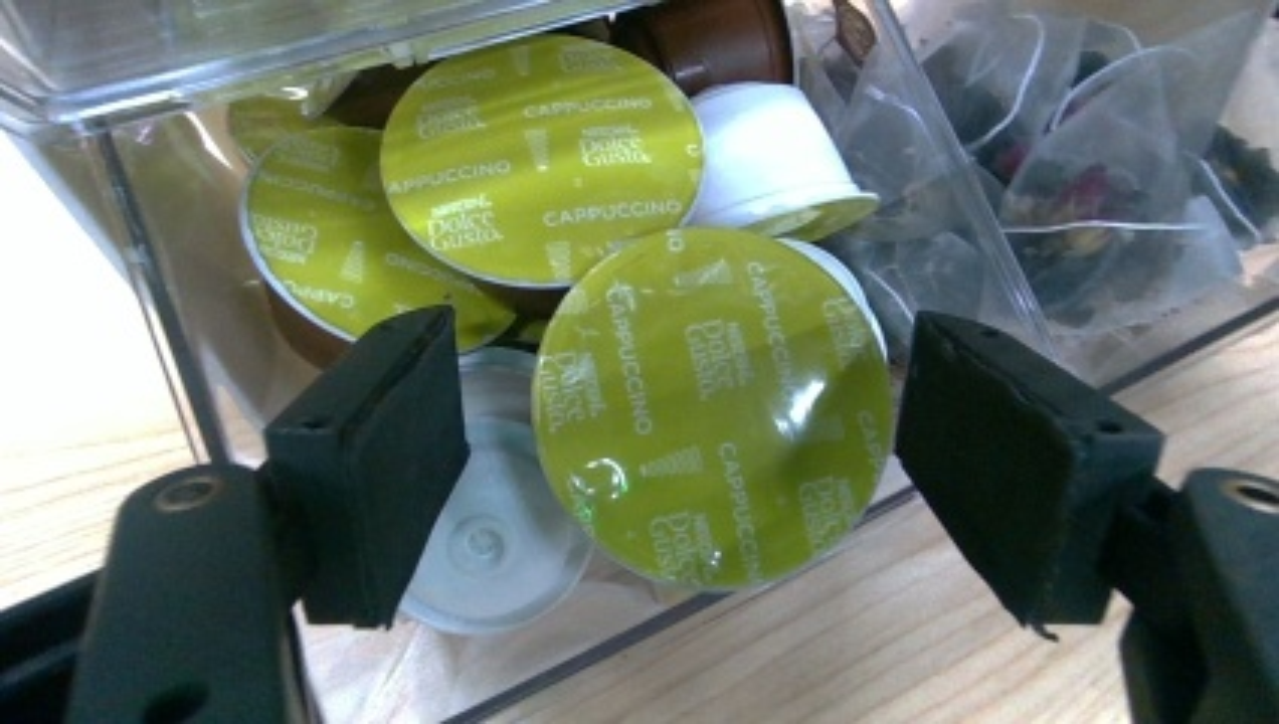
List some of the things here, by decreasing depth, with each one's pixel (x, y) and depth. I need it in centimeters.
1. brown coffee capsule: [701, 46], 14.1 cm
2. brown coffee capsule: [372, 95], 13.3 cm
3. clear plastic box: [122, 110], 8.1 cm

